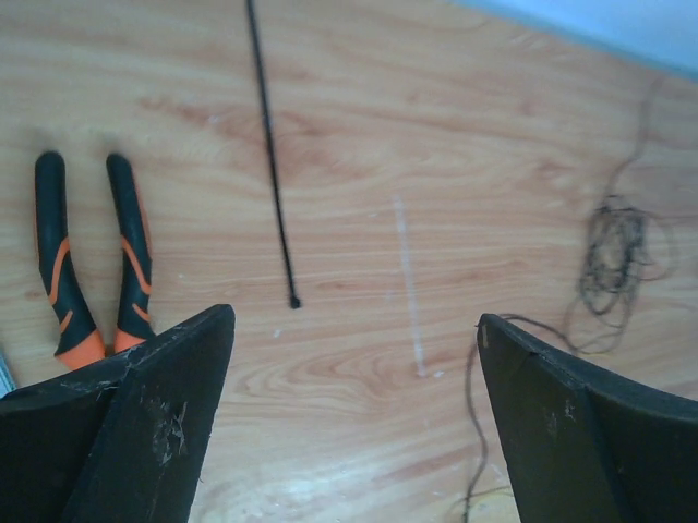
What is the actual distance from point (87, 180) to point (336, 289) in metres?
0.189

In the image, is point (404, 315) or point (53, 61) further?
point (404, 315)

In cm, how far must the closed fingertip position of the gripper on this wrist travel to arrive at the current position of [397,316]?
23.4

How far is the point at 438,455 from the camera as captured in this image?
15.98 inches

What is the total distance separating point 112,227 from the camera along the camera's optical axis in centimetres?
27.1

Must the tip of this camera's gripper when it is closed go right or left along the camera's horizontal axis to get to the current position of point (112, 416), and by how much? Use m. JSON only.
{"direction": "left", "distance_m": 0.044}

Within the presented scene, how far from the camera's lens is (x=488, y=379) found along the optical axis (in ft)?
0.445

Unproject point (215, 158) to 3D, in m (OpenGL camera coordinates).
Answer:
(-0.099, 0.076, -0.301)

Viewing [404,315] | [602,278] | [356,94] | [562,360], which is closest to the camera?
[562,360]

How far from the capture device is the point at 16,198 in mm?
247

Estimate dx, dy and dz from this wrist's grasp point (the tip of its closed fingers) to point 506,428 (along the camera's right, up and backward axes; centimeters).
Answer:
(4.3, -2.7, 3.1)

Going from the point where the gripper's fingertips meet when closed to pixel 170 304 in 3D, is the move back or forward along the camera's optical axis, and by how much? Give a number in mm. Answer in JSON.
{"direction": "forward", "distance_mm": 140}

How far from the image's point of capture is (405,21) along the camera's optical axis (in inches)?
14.71

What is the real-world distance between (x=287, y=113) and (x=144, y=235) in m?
0.140

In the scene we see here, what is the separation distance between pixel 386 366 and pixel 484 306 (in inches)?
4.94

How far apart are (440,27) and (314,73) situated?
0.143 metres

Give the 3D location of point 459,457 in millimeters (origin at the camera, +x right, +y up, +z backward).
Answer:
(103, -190, -418)

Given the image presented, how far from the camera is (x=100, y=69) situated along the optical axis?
0.872ft

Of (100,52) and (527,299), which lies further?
(527,299)

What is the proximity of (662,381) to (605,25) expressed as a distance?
18.95 inches

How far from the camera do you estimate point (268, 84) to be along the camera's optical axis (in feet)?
1.042

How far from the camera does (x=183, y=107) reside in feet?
0.951

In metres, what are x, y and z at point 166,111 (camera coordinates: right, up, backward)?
(-0.128, 0.104, -0.285)

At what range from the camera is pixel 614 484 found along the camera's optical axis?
0.069 meters

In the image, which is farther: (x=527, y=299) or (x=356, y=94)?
(x=527, y=299)

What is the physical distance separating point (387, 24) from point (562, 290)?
33.8 centimetres

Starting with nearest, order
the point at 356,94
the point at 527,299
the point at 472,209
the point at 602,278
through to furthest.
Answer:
the point at 356,94, the point at 472,209, the point at 527,299, the point at 602,278
